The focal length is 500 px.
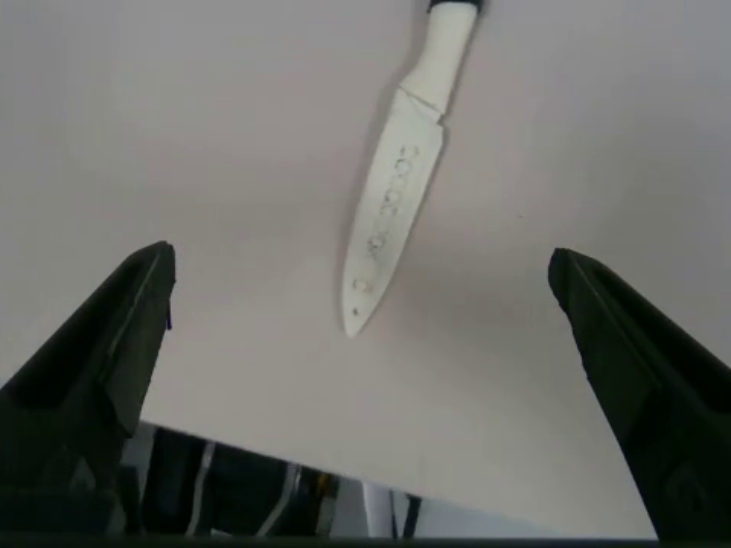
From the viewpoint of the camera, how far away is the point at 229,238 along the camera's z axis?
0.252 meters

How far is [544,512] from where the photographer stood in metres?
0.246

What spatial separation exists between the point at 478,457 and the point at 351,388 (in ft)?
0.231

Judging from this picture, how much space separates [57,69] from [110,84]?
0.033 meters

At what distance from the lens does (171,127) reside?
0.255 m

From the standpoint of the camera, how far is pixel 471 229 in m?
0.251

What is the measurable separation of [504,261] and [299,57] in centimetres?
14.8

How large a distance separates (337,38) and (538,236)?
0.470 feet

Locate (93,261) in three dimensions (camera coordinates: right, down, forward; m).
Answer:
(-0.144, -0.007, 0.253)

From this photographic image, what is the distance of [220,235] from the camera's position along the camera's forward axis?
0.252 m

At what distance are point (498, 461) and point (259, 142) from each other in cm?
20.0

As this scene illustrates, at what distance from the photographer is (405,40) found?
0.835 feet

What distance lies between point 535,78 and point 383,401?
178 millimetres

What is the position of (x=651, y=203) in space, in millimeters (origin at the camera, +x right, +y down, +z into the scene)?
(137, -34, 250)

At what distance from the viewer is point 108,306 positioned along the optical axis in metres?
0.095

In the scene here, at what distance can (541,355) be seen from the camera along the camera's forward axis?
24.8 cm

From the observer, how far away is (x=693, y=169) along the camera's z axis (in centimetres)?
25.0

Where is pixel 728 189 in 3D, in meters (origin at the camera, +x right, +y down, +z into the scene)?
(0.173, -0.041, 0.250)
